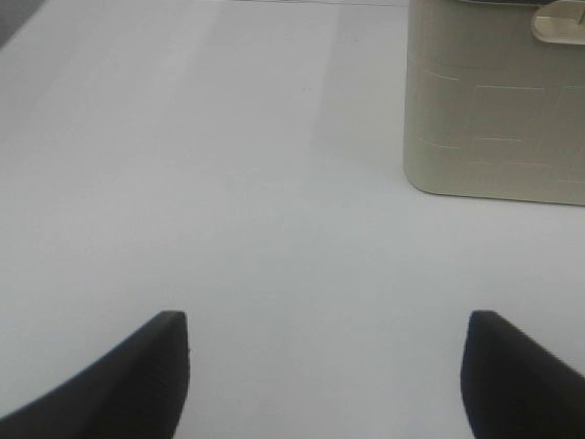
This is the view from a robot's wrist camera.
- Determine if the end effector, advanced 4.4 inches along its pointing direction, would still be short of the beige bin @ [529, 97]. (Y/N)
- Y
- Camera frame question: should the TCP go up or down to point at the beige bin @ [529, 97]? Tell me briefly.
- Up from the camera's view.
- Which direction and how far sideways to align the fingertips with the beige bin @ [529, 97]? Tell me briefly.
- Looks like 6 inches right.
